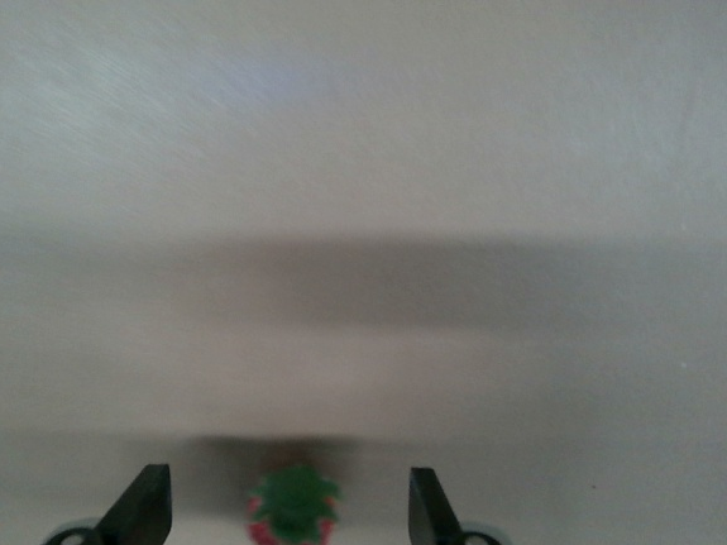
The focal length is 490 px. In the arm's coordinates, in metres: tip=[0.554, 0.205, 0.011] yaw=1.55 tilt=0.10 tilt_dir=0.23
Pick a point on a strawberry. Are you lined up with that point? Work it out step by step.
Strawberry: at (290, 508)
Where the gripper would land: (294, 465)
Offset right in the image ≈ -0.001 m
Offset up in the image ≈ -0.009 m
Image right, in the arm's axes = (cos(yaw), sin(yaw)) = (cos(1.55), sin(1.55)) = (0.021, 1.000)
Image up, in the arm's axes = (-sin(yaw), cos(yaw)) = (-1.000, 0.021)
Move = offset right × image right + offset up × image up = -0.001 × (0.021, 1.000) + (-0.009) × (-1.000, 0.021) = (0.009, -0.001) m
Target = tip + move = (0.554, 0.205) + (0.009, -0.001) = (0.563, 0.204) m
Length of the move = √(0.009² + (-0.001)²) = 0.009 m
Lined up (within 0.02 m)? 0.009 < 0.02, so yes
